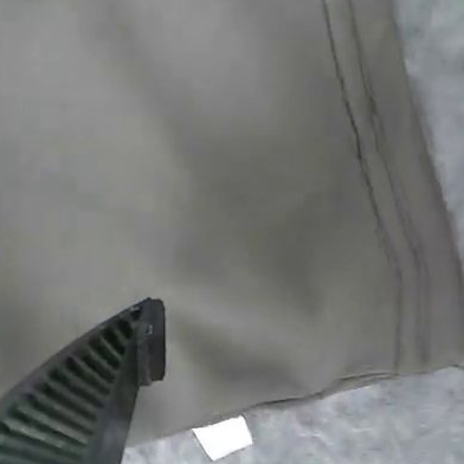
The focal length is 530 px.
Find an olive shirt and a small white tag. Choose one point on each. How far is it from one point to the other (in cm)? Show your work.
Olive shirt: at (108, 159), depth ≈ 16.6 cm
Small white tag: at (221, 437), depth ≈ 17.2 cm
Gap across the image ≈ 9.6 cm
Depth gap = 17.2 - 16.6 = 0.6 cm
Distance = √(gap across the image² + depth gap²) = √(9.6² + 0.6²) = 9.6 cm
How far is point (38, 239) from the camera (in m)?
0.170
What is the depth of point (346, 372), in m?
0.166
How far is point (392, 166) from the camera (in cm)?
15.8
